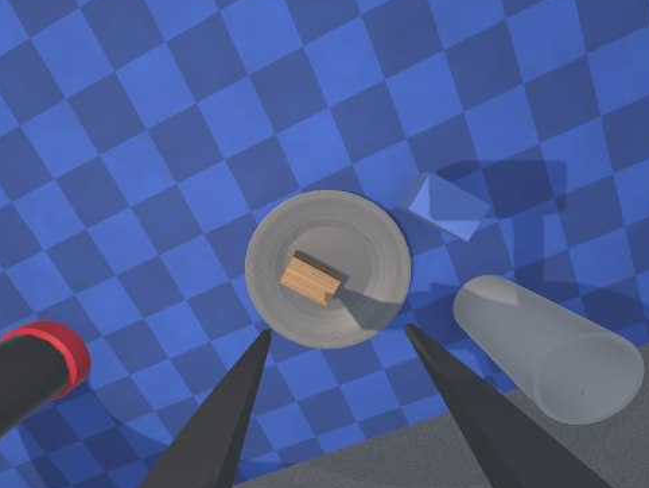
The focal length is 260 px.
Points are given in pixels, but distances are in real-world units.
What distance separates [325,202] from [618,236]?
293mm

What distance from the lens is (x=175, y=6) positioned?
0.724 ft

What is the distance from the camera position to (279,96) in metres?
0.235

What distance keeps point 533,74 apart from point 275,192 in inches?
9.99

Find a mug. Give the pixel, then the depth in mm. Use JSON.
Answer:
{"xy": [539, 332], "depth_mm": 178}

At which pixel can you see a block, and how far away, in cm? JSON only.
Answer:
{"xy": [311, 278], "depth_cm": 23.8}

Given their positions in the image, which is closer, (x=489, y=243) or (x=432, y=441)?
(x=489, y=243)

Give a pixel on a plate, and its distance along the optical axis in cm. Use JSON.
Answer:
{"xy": [339, 247], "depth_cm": 25.9}

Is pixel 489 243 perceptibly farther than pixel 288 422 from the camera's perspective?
No

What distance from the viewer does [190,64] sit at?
0.230 meters

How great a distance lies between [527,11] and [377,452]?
1.402m

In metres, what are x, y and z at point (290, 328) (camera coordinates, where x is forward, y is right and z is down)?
(0.265, -0.035, 0.087)

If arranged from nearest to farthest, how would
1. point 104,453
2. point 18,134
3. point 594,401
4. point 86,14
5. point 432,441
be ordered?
point 594,401 → point 86,14 → point 18,134 → point 104,453 → point 432,441

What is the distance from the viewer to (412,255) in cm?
26.5

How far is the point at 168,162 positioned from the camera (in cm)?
24.8

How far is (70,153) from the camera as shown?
0.247m

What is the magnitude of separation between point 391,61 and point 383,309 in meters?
0.230

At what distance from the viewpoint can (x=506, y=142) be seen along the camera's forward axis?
0.241 metres

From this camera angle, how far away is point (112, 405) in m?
0.307

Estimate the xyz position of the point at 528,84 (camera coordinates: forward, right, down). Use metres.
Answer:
(0.231, 0.181, -0.142)
